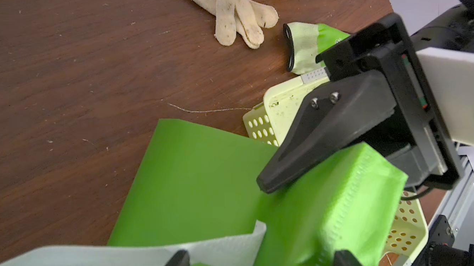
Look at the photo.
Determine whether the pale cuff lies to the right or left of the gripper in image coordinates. Right.
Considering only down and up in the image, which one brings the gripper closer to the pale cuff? Up.
